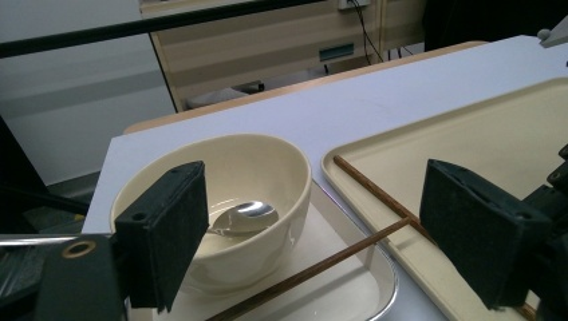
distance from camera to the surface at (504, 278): 2.6 in
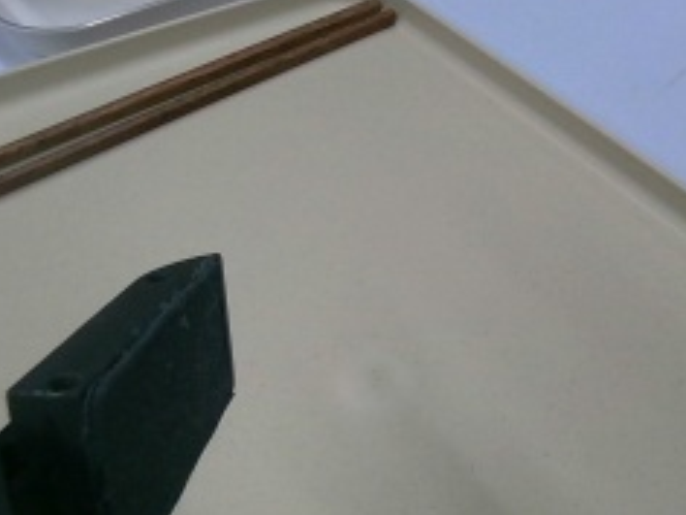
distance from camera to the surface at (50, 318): 8.0 in
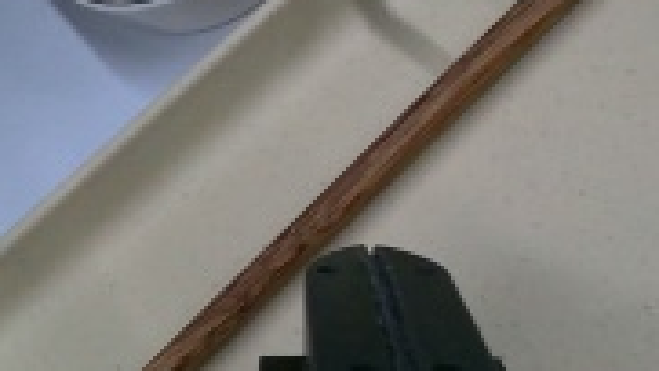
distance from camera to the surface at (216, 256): 5.4 in
